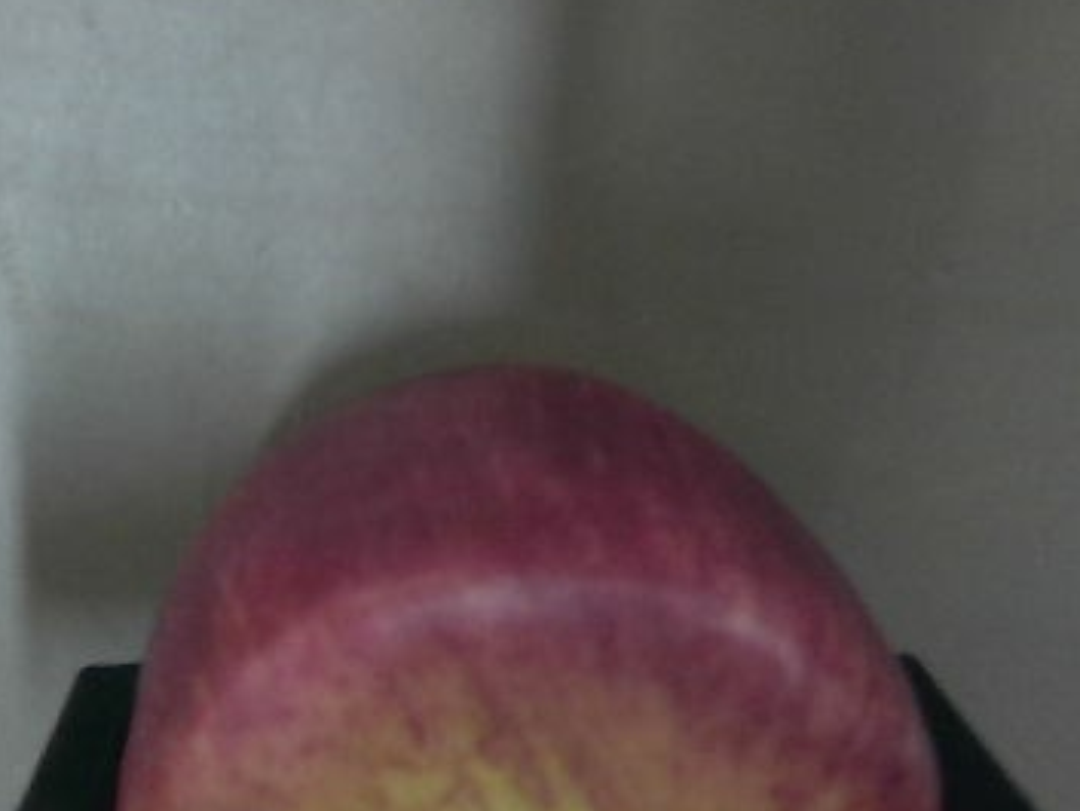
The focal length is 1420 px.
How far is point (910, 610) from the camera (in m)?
0.176
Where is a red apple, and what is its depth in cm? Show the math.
Pixel: (506, 662)
Opposite edges: (151, 651), (888, 651)
Apparent size = 888 - 151 = 737 px
Real size ~ 7.1 cm
Distance = focal length * real size / apparent size = 1420 * 7.1 / 737 = 13.7 cm
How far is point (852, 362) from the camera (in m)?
0.172
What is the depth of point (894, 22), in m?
0.166
